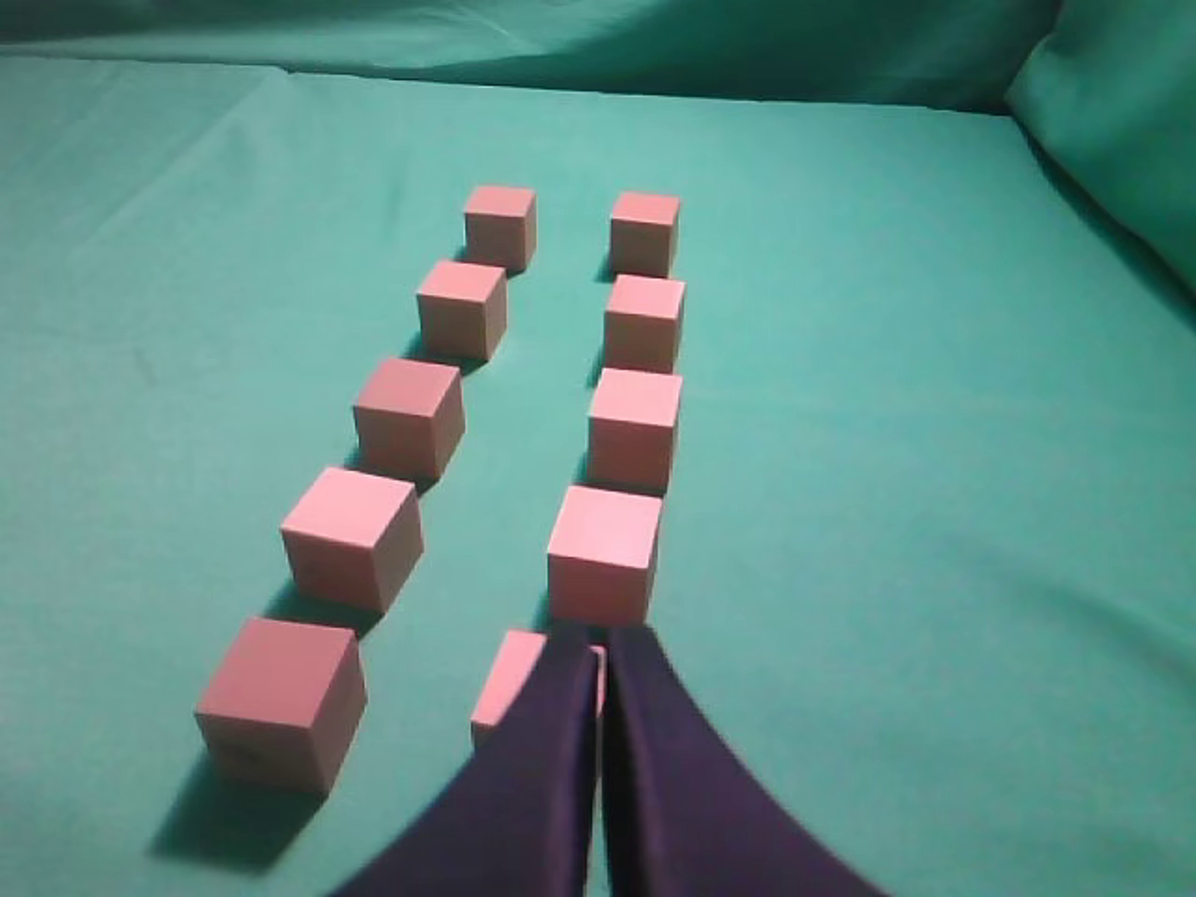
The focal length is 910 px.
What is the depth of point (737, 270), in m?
0.46
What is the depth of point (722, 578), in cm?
29.7
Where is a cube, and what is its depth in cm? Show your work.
Pixel: (281, 709)
Opposite edges: (206, 690), (359, 715)
Apparent size = sqrt((359 - 206)**2 + (715 - 690)**2) = 155 px
Real size ~ 4.1 cm
Depth = focal length * real size / apparent size = 910 * 4.1 / 155 = 24.1 cm
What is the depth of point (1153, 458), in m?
0.36
